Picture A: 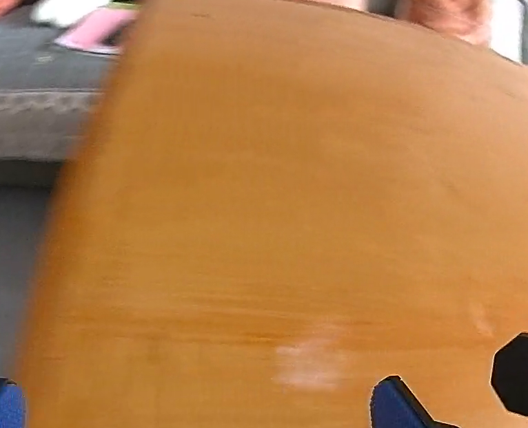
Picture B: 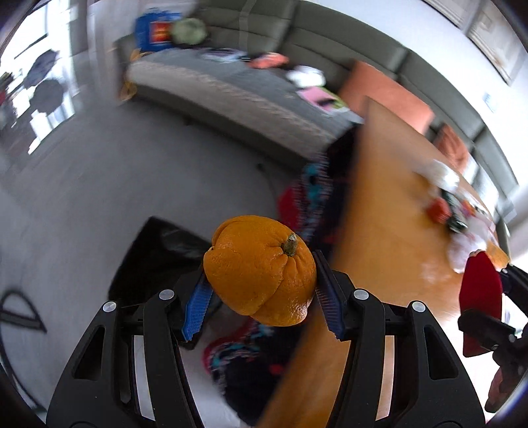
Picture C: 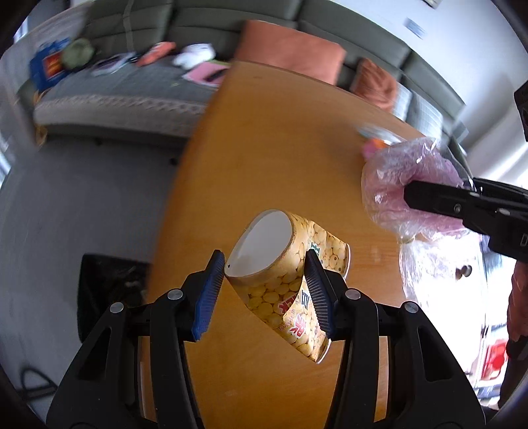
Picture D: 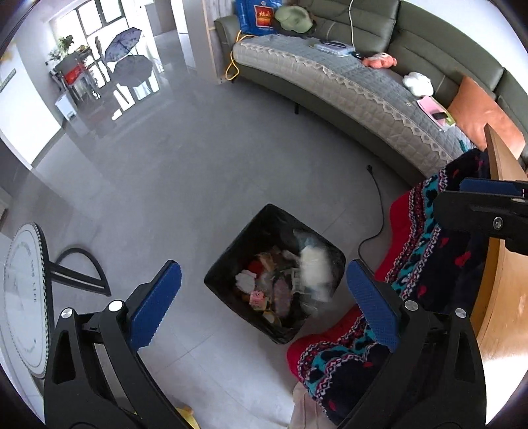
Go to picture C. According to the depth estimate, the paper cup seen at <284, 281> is 9.4 cm from the camera.
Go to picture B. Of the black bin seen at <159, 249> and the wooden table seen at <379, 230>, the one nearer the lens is the wooden table.
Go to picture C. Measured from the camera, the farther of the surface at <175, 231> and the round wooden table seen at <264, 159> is the round wooden table seen at <264, 159>.
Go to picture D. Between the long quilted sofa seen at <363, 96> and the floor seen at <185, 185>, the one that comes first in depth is the long quilted sofa.
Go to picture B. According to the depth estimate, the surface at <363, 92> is 88.3 cm from the camera.
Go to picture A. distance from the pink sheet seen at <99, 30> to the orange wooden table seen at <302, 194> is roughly 82.6 cm
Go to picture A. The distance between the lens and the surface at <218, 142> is 30.3 cm.
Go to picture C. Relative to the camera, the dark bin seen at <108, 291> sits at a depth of 60.2 cm.
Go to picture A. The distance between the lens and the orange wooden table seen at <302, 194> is 28.4 cm.
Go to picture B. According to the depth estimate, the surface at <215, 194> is 98.3 cm from the camera.
